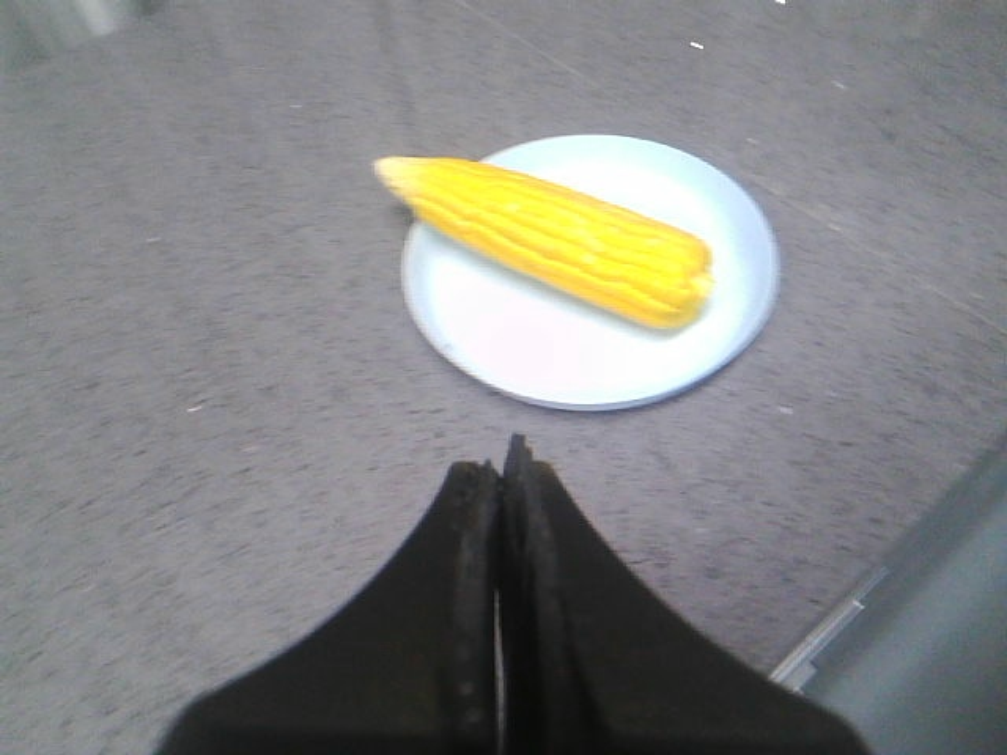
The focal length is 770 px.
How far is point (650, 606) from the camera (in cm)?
7.9
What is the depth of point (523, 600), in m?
0.092
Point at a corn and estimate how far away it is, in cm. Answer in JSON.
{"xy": [603, 252], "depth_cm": 35.0}
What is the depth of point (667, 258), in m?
0.343
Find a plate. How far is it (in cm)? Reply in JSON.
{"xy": [523, 337], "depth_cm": 37.8}
